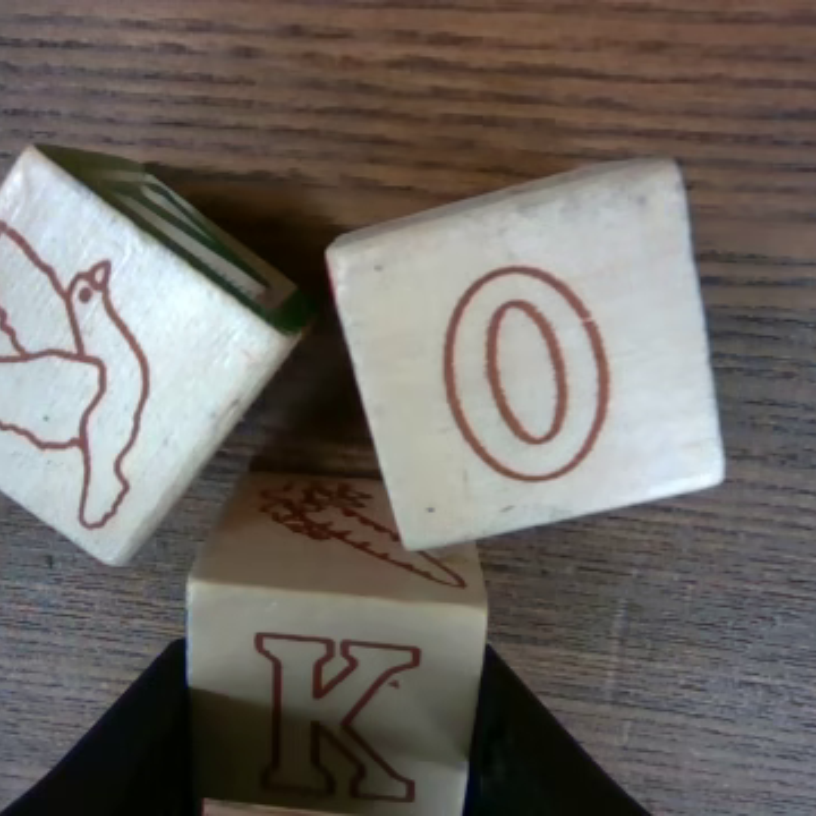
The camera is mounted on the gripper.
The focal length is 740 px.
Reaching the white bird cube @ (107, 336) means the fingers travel 20 millimeters to the left, 49 millimeters up and 9 millimeters back.
